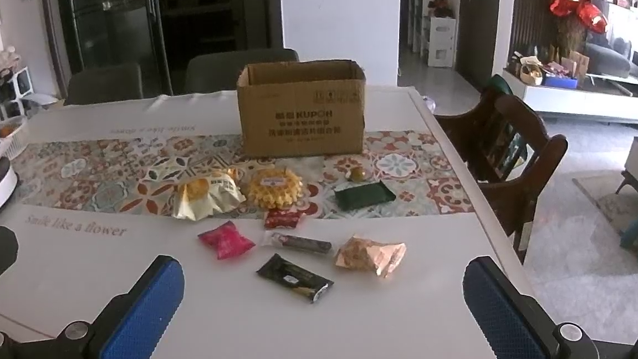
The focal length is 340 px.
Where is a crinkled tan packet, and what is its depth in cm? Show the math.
Location: (371, 254)
Edge pixels: (337, 252), (400, 261)
Apparent size = √((400 - 337)² + (261 - 252)²) = 64 px
Real size ≈ 7.8 cm
Distance = focal length · real size / apparent size = 340 · 7.8 / 64 = 41.4 cm
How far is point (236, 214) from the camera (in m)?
0.518
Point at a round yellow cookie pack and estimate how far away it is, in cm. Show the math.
Location: (275, 187)
Edge pixels: (246, 190), (303, 186)
Apparent size = √((303 - 246)² + (190 - 186)²) = 57 px
Real size ≈ 9.1 cm
Distance = focal length · real size / apparent size = 340 · 9.1 / 57 = 54.3 cm
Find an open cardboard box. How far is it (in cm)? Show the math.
Location: (300, 110)
Edge pixels: (239, 111), (365, 106)
Apparent size = √((365 - 239)² + (111 - 106)²) = 126 px
Real size ≈ 22.7 cm
Distance = focal length · real size / apparent size = 340 · 22.7 / 126 = 61.3 cm
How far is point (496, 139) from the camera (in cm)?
84.5
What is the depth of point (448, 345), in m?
0.313
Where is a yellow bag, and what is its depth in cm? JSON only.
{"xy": [203, 197], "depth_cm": 49.3}
